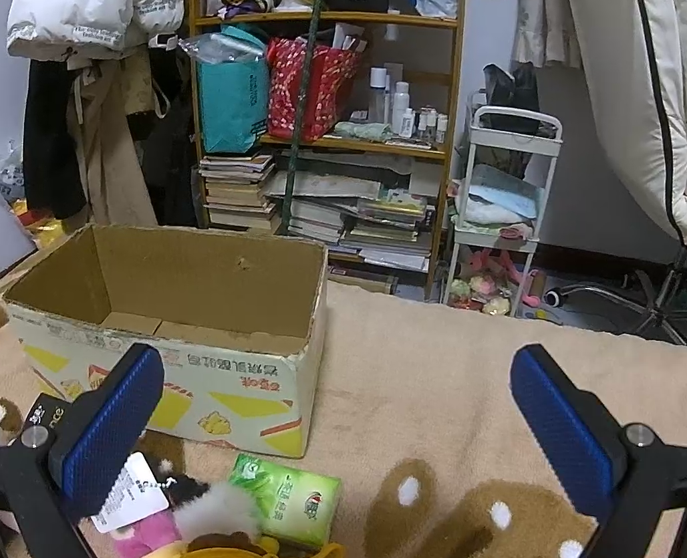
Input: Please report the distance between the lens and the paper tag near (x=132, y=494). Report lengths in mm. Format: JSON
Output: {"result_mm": 205}
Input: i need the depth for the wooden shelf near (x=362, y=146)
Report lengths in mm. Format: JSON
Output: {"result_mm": 973}
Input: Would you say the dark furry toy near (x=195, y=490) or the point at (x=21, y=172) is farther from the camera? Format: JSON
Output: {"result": "point at (x=21, y=172)"}
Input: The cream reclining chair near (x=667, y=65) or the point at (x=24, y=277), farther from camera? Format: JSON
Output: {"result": "cream reclining chair near (x=667, y=65)"}
